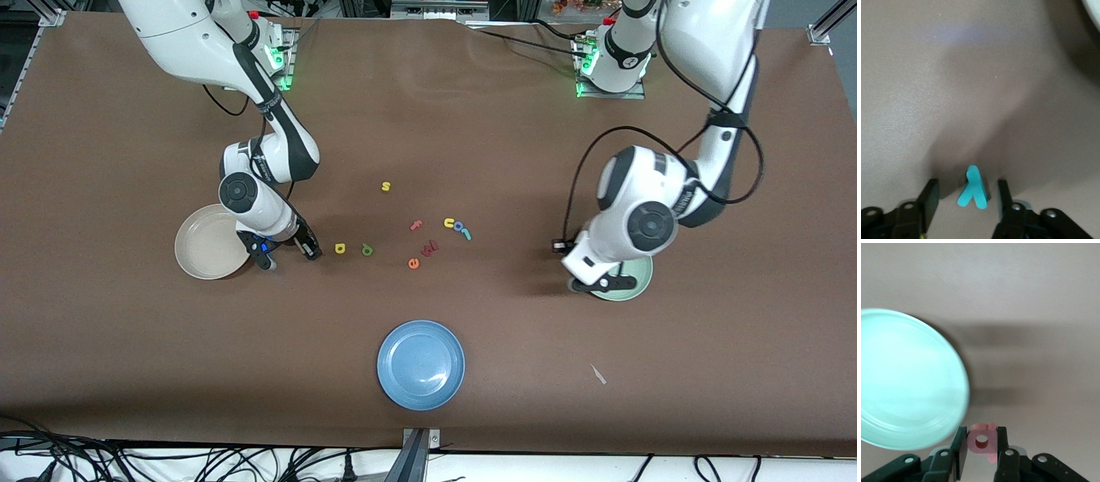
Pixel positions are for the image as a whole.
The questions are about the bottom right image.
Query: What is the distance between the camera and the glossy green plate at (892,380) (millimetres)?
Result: 275 mm
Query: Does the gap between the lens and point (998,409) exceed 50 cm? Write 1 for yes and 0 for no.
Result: 0
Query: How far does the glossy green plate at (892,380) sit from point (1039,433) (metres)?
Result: 0.232 m
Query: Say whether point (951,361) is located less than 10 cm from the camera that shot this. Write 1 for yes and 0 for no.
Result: 0
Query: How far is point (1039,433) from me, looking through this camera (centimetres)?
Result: 29.3 cm
